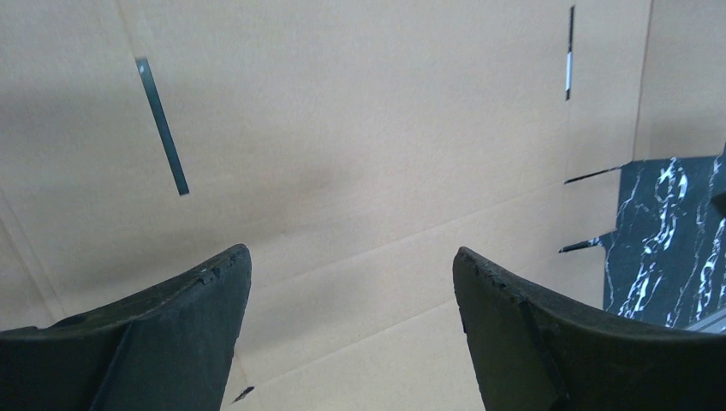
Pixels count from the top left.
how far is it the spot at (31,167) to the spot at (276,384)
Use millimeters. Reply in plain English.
The 3D distance between the spot at (31,167) and the spot at (276,384) comes to 163 mm.
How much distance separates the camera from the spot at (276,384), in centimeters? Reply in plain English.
The z-distance from the camera to the spot at (276,384) is 21.9 cm.
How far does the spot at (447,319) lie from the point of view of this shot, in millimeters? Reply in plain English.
The spot at (447,319) is at a depth of 266 mm.
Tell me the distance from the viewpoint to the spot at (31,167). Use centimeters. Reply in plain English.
The distance from the camera to the spot at (31,167) is 14.4 cm.
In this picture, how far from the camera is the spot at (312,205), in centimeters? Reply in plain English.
In this image, the depth of the spot at (312,205) is roughly 19.9 cm.
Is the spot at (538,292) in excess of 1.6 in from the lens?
Yes.
